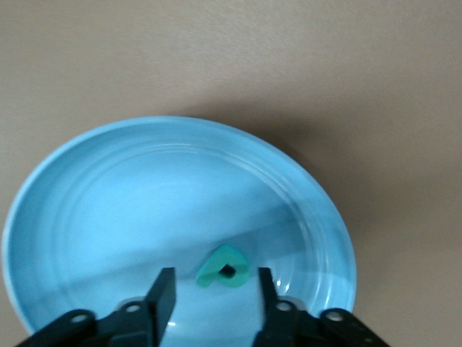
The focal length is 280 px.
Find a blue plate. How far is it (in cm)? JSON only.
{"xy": [141, 195], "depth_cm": 16.2}
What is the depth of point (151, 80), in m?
0.147
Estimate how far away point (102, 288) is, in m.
0.181
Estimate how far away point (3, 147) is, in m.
0.161
